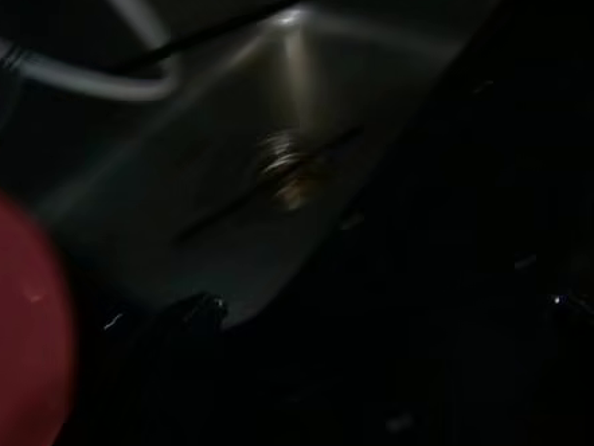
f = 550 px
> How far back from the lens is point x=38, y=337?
Maybe 14.5cm.
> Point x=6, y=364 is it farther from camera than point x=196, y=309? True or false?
true
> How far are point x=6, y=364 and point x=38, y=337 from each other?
It's about 1.0cm.
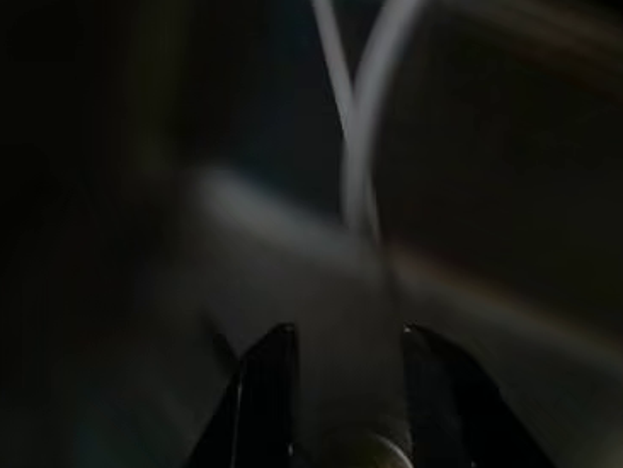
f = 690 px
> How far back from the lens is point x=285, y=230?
Maybe 49.2cm.
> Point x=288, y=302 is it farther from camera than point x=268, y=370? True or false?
true
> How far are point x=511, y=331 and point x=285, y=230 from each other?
It's about 17.3cm.
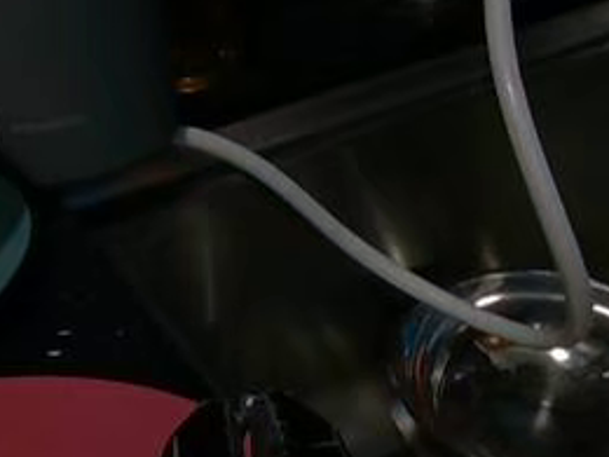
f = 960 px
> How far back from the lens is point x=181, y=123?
Maybe 48.9cm.
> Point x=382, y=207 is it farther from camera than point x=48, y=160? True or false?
true
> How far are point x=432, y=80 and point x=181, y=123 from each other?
It's about 15.0cm.
